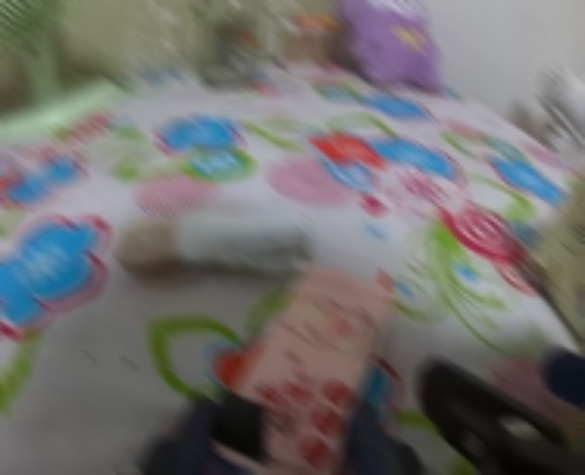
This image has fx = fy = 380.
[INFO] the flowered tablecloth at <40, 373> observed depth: 125 millimeters.
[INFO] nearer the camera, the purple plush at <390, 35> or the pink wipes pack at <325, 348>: The pink wipes pack.
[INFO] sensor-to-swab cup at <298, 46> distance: 490 millimeters.
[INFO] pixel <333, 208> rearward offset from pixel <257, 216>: 44 millimeters.
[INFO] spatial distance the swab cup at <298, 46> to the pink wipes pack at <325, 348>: 474 millimeters.
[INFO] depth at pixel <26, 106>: 388 millimeters.
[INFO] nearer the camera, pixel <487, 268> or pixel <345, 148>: Pixel <487, 268>.
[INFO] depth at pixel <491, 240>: 210 millimeters.
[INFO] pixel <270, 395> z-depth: 115 millimeters.
